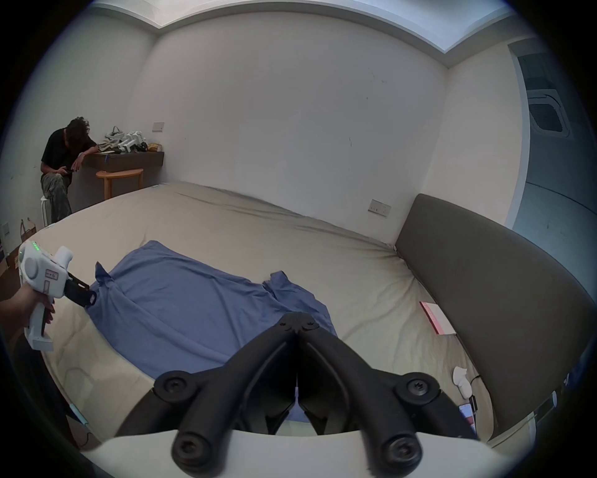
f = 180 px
Q: From where this photo was taken, how far away is the spot at pixel (262, 127)? Roughly is fine.
A: The spot at pixel (262, 127) sits about 45 in away.
Q: Depth of the spot at pixel (243, 127) from the viewer? Roughly is fine.
A: 45 in from the camera.
Q: Camera distance of the spot at pixel (304, 269)? Roughly is fine.
A: Close to 27 in.
